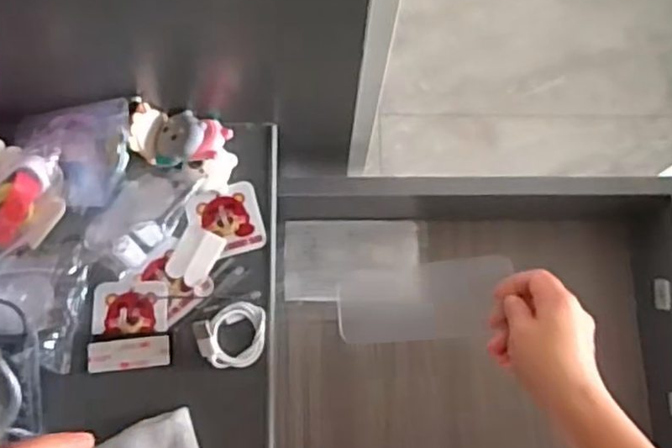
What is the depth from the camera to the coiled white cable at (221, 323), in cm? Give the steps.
Edge pixels: (193, 330), (266, 330)
Actual size across the line of sight: about 5.5 cm
Size in the image = 266 - 193 = 73 px
Focal length: about 670 px
Distance = focal length * actual size / size in the image = 670 * 5.5 / 73 = 50.5 cm
